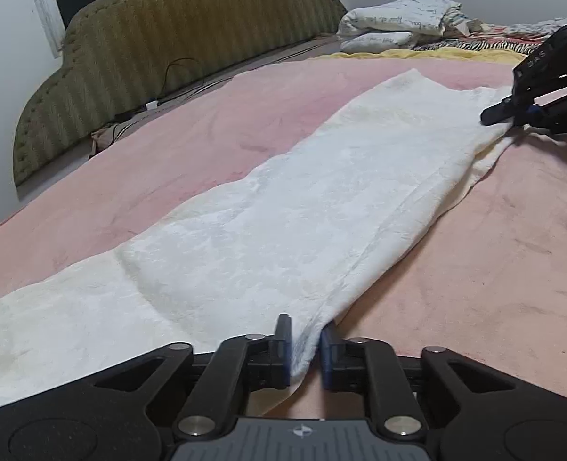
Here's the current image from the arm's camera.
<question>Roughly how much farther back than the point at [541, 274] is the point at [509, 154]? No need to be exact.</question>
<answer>Approx. 4 in</answer>
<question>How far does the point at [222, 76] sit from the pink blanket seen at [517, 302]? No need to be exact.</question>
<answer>Approx. 59 in</answer>
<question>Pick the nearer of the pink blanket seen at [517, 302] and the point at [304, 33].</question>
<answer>The pink blanket seen at [517, 302]</answer>
